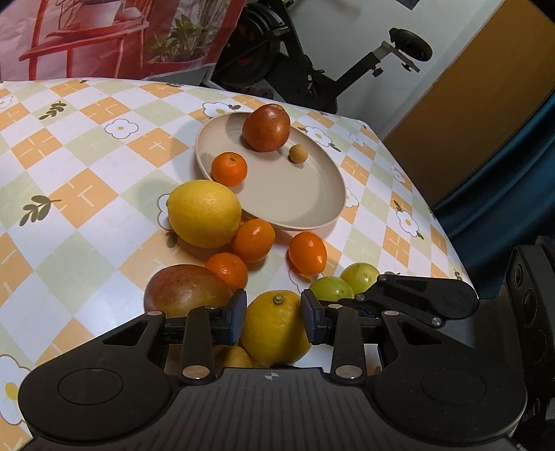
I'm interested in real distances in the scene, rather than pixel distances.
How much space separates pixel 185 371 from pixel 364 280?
0.695 feet

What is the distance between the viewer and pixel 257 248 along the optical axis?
0.222 m

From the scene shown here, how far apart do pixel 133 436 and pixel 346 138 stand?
543 millimetres

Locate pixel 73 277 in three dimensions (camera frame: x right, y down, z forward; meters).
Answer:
(-0.158, 0.032, 0.160)

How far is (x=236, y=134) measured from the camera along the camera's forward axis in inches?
12.80

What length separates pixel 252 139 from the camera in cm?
30.9

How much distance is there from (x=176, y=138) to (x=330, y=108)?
1.070 m

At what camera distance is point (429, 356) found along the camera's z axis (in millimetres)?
60

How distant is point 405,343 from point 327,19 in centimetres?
155.5

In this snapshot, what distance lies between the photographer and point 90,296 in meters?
0.160

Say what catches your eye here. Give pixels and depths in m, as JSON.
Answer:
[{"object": "tablecloth", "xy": [87, 194], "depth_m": 0.199}, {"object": "lemon", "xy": [276, 330], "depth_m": 0.147}, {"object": "dark red apple", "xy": [266, 127], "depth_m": 0.299}, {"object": "plate", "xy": [312, 194], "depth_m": 0.329}, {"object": "limes", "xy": [331, 289], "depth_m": 0.211}]

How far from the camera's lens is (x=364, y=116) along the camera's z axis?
1314 mm

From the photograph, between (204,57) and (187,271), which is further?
(204,57)

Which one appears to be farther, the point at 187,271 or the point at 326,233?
the point at 326,233

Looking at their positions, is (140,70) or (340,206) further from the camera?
(140,70)

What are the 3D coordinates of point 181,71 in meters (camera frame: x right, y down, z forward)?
(-0.401, -0.727, 0.934)

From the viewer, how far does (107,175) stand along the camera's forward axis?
0.219 metres

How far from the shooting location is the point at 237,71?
1.168 metres
